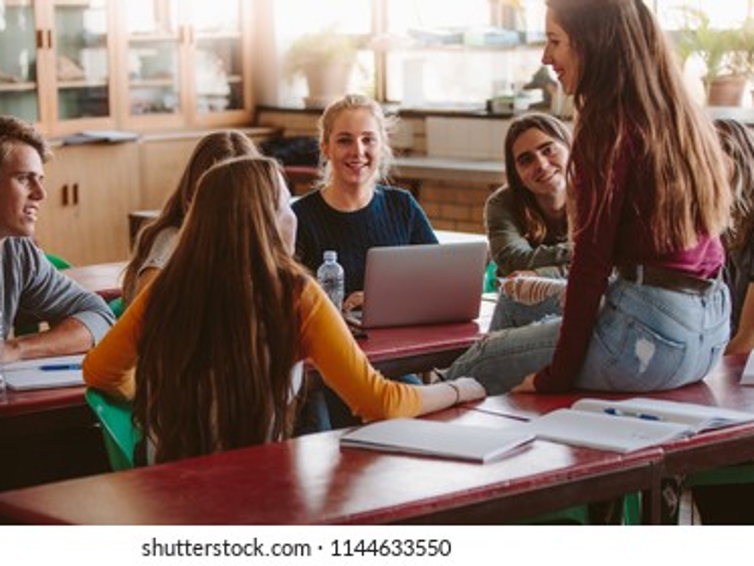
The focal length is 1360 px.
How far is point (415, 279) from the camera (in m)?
3.512
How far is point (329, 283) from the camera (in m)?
3.720
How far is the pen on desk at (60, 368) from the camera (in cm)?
304.1
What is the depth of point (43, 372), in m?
2.979
